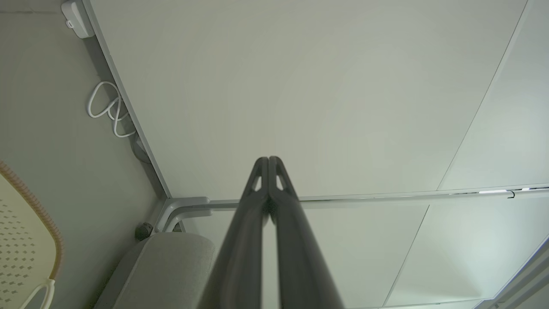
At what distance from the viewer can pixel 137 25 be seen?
22.18 inches

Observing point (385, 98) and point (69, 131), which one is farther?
point (385, 98)

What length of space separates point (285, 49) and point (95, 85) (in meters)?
0.60

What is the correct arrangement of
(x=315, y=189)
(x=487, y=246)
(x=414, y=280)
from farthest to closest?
(x=414, y=280), (x=487, y=246), (x=315, y=189)

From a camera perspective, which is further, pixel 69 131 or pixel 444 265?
pixel 444 265

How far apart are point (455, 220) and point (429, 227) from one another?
0.378 feet

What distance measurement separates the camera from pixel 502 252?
1.13 metres

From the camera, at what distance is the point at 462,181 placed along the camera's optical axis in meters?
0.88

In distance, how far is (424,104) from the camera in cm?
70.3

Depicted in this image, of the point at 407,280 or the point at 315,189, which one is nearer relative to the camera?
the point at 315,189

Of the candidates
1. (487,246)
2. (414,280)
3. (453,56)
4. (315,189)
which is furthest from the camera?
(414,280)

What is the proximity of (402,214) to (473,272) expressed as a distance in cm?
84.2

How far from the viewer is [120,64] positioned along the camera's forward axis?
24.29 inches

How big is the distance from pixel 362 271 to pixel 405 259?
0.836 feet

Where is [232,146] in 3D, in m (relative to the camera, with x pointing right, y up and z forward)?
(-0.157, 0.006, 0.786)

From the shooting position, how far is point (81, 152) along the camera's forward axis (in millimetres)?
584

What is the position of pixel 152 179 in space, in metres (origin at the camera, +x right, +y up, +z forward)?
(-0.546, -0.143, 0.930)

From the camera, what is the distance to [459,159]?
0.82m

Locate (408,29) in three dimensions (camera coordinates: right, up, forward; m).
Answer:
(0.377, 0.334, 0.581)

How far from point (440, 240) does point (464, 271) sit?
1.464ft

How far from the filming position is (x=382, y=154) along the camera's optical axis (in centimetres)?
81.2

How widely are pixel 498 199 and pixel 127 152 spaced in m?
1.57

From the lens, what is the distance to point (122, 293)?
1.747ft
